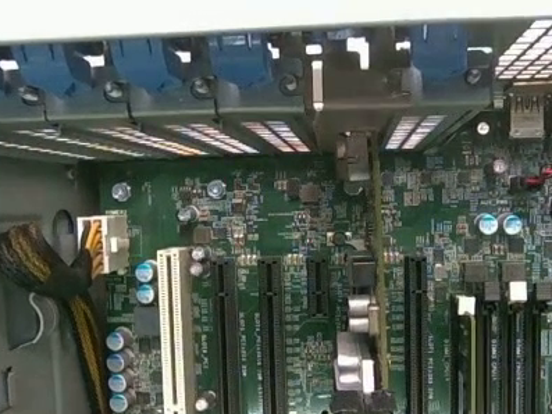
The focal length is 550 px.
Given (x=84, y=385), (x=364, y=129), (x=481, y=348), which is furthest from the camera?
(x=84, y=385)

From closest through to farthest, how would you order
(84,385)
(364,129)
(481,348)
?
1. (364,129)
2. (481,348)
3. (84,385)

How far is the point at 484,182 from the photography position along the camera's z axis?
0.224 meters

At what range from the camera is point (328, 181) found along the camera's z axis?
9.21 inches

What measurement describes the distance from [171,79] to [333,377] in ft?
0.516

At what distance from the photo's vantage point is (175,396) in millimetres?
232

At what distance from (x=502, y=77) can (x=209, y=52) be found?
0.116 meters

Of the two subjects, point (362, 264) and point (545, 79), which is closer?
point (362, 264)

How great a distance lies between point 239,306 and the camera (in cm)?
23.9

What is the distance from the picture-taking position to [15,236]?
0.601ft

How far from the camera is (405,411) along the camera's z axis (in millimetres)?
226

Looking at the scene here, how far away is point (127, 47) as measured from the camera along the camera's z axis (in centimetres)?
11.6

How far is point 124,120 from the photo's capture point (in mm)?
136

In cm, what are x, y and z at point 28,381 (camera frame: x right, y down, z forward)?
(-9.0, 6.4, 20.5)

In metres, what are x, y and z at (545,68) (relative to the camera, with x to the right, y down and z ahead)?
(0.088, -0.045, 0.173)

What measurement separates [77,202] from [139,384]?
0.084m

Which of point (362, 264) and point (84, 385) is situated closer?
point (362, 264)

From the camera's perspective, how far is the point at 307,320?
9.25 inches

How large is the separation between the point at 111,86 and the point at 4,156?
8.8cm

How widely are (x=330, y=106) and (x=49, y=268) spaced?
0.371ft

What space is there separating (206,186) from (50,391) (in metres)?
0.102

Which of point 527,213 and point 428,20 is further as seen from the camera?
point 527,213

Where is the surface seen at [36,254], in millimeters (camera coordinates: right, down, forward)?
(-76, 16, 182)
